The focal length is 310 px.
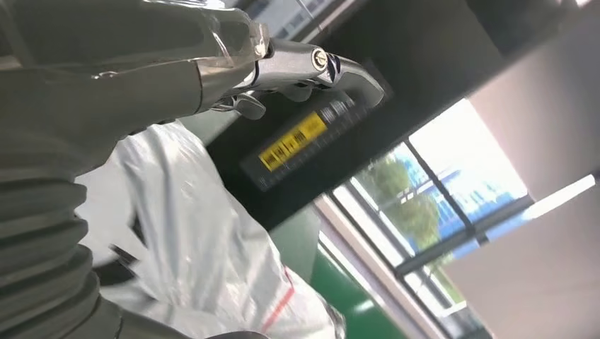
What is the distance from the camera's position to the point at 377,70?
30.6 centimetres

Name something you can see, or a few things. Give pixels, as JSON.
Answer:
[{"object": "package", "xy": [191, 239]}]
